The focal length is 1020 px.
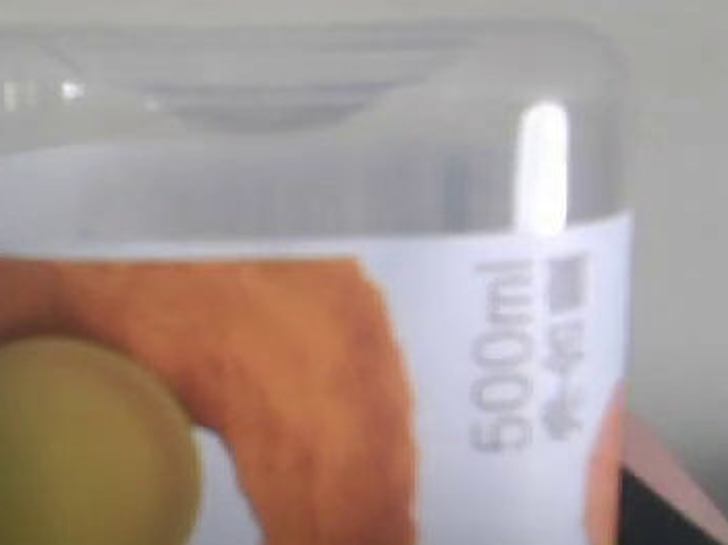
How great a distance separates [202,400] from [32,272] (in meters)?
0.014

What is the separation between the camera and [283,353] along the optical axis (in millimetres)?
67

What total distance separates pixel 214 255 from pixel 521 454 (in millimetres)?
27

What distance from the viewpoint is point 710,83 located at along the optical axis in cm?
27.7

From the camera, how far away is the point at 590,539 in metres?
0.085

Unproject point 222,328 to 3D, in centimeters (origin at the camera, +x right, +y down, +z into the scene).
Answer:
(-0.9, 0.4, 6.6)

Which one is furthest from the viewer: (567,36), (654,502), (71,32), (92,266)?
(567,36)

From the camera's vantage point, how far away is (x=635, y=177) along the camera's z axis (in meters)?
0.271

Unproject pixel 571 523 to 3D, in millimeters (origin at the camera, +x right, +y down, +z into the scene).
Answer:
(16, 19, 82)

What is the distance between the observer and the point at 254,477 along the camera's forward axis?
0.223 feet

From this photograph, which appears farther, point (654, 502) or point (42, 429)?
point (654, 502)

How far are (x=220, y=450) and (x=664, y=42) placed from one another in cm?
23.7

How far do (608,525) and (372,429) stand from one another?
1.27 inches

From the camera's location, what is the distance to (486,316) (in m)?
0.071

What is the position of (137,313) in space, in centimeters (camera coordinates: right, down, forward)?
(-1.5, 0.3, 6.6)

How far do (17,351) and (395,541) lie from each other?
28 mm

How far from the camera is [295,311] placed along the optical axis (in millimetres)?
67

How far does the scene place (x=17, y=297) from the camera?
0.067m

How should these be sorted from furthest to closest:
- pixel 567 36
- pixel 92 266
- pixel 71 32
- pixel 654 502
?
pixel 567 36 > pixel 71 32 > pixel 654 502 > pixel 92 266

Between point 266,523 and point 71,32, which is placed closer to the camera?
point 266,523

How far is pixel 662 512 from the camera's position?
98mm

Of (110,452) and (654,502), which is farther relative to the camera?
(654,502)
